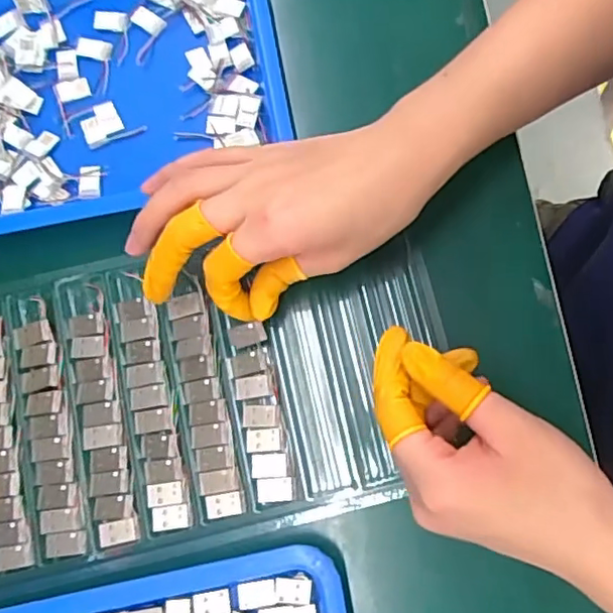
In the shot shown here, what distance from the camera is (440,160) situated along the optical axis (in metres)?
0.29

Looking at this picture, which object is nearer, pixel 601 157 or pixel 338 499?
pixel 338 499

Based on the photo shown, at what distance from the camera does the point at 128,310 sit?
349 mm

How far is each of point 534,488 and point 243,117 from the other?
26.0cm

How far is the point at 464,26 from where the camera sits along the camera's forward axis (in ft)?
1.23

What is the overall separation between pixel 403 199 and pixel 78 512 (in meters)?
0.23

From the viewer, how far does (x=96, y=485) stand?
32.9 centimetres

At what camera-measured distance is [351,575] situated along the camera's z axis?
31.5cm

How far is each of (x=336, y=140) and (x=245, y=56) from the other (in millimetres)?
111

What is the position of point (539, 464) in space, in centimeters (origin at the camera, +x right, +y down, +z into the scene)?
(9.7, 6.5, 24.0)

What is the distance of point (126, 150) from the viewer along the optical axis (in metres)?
0.37

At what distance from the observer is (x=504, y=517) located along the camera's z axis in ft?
0.79

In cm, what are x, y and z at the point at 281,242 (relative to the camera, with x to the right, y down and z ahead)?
(-1.1, -3.0, 28.1)

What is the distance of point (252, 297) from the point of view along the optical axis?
0.32 meters

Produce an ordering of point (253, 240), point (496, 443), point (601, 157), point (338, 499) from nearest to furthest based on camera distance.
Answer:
point (496, 443), point (253, 240), point (338, 499), point (601, 157)

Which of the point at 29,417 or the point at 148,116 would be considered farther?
the point at 148,116

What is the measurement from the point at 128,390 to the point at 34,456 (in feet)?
0.19

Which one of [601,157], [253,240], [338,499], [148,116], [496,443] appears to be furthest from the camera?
[601,157]

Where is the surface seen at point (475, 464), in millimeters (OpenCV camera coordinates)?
(70, 65, 241)

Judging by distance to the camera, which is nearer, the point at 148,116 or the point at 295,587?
the point at 295,587

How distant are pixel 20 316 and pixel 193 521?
152 mm

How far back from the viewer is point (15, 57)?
387mm

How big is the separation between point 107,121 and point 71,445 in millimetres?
190
